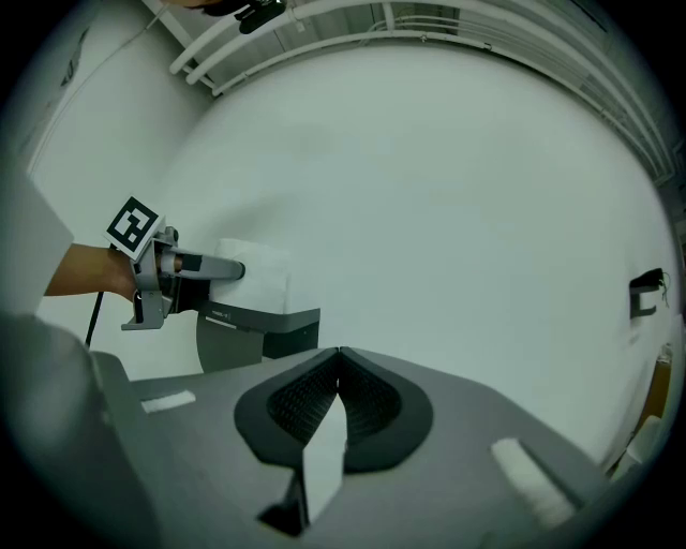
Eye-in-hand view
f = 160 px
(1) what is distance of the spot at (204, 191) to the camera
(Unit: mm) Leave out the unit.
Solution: 407
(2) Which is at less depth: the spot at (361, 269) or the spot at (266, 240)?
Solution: spot at (361, 269)
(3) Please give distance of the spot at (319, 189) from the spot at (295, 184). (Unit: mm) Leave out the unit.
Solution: 64
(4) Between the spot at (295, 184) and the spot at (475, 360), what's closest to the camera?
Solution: spot at (475, 360)
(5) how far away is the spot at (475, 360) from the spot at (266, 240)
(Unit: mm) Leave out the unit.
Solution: 461
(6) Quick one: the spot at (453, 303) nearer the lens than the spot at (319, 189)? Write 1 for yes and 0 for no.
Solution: 1
